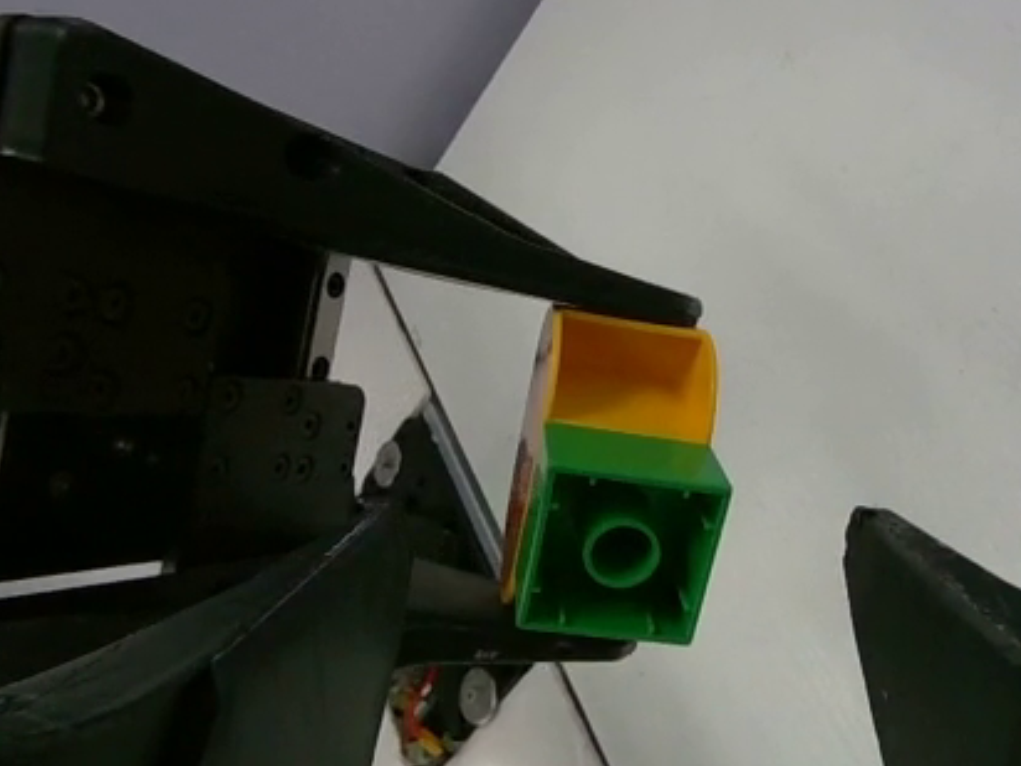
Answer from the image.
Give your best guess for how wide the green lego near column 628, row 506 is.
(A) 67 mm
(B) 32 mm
B
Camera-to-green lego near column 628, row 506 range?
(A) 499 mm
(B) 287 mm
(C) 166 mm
C
